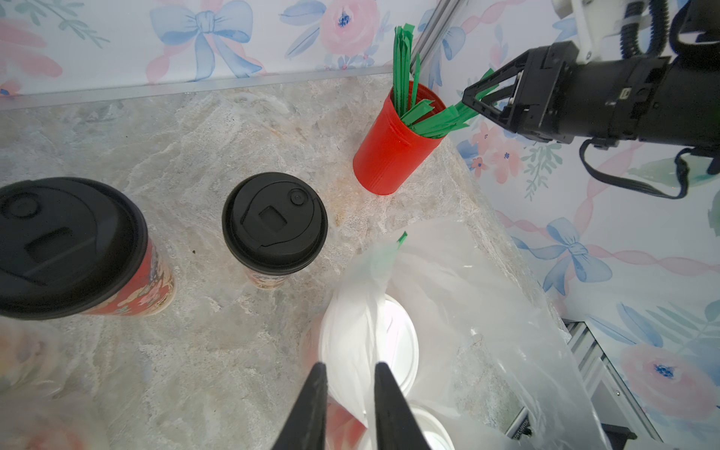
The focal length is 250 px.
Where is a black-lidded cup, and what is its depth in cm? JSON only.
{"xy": [273, 211], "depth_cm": 21.1}
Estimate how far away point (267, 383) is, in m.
0.318
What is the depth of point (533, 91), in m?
0.226
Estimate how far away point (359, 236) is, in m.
0.434
